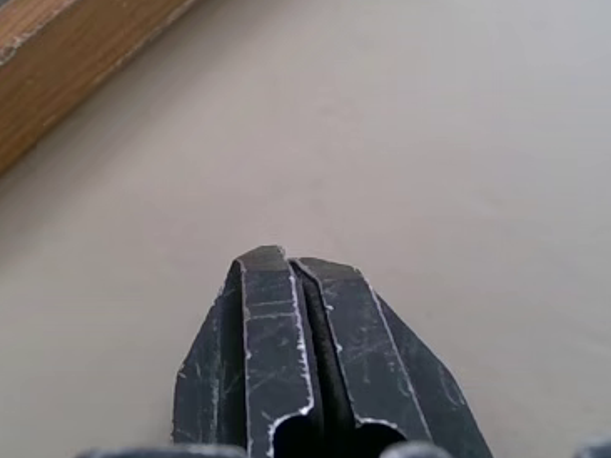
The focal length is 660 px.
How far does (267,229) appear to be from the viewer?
0.126 meters

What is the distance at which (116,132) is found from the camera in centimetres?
13.5

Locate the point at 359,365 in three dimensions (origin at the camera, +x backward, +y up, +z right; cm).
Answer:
(-6.8, -1.4, 0.5)

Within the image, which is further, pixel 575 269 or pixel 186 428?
pixel 575 269

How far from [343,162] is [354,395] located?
7.5cm

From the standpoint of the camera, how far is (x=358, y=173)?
13.1 cm

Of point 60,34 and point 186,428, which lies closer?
point 186,428

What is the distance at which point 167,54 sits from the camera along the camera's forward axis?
0.148 metres

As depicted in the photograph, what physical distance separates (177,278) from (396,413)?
0.223 ft

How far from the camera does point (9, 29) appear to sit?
0.117 metres

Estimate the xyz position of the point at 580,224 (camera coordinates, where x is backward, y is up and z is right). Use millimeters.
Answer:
(-123, 1, 49)

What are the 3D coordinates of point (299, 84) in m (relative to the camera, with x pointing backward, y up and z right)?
(-0.143, 0.031, -0.002)

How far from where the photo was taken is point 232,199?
13.0 centimetres

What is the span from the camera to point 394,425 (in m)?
0.061

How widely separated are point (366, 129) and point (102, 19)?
2.22 inches

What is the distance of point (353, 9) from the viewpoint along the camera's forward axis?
153 millimetres

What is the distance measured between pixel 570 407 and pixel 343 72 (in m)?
0.080

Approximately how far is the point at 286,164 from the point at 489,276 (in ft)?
0.145

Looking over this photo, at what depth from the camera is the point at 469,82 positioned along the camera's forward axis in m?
0.141
